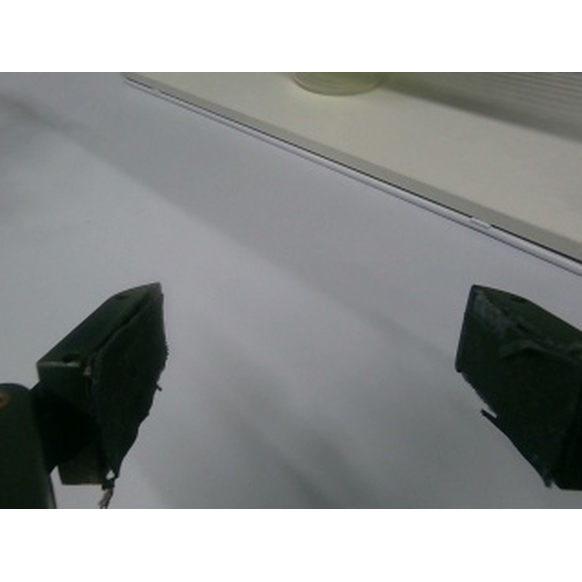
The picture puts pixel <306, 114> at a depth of 26.9 cm.
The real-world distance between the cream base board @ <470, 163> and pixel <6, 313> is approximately 25.9 cm.
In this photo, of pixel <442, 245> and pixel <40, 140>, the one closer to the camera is pixel <442, 245>.
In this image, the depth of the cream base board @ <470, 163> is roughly 22.1 cm.
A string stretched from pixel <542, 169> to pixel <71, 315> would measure 25.4 cm.
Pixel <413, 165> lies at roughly 22.5 cm from the camera.
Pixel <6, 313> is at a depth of 19.6 cm.
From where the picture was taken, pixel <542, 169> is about 21.2 cm away.
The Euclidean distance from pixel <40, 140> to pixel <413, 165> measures 28.5 cm.
